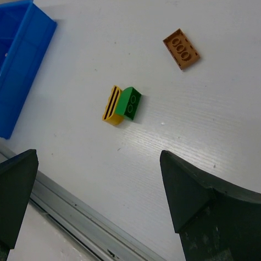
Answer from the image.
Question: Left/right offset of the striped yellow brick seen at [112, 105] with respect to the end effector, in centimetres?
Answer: My estimate is 1.5cm right.

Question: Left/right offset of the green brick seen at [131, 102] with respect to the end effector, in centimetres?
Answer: My estimate is 4.4cm right.

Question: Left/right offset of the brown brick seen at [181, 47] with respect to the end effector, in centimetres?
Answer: My estimate is 12.1cm right.

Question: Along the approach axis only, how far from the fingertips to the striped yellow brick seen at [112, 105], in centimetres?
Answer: 17.3cm more.

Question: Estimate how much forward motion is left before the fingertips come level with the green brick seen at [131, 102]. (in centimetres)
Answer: About 17.0cm along the axis.

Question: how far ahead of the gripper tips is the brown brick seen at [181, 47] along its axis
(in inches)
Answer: About 9.0in along the axis.

